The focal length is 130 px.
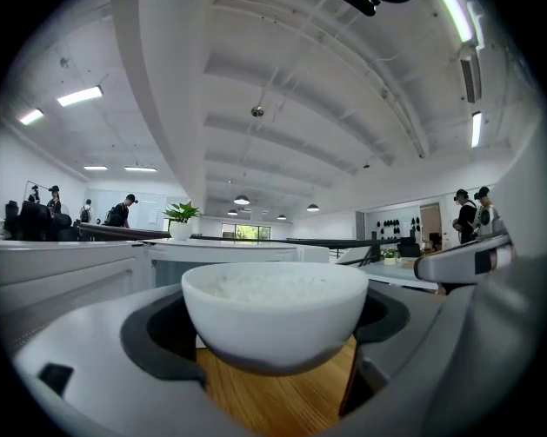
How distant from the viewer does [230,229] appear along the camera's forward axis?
5.43 metres

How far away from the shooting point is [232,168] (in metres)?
4.28

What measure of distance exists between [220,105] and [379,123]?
3.60 metres

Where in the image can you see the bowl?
[275,309]

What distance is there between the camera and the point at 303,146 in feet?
11.56

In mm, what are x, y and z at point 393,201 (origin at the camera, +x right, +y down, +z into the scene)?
(3987, -559, 3464)

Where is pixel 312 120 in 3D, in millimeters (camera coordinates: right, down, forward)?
(902, -2271, 2558)

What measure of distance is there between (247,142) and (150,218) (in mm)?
4021

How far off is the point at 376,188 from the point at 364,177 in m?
0.62

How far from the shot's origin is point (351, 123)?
2441mm

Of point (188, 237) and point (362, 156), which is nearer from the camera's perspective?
point (188, 237)

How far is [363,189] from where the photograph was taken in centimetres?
434.8

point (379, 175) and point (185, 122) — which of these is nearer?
point (185, 122)

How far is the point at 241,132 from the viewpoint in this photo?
2867mm

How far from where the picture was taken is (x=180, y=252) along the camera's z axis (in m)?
0.22

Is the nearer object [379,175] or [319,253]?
[319,253]

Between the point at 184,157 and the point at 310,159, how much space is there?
3.59m

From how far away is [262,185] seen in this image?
5.42 metres
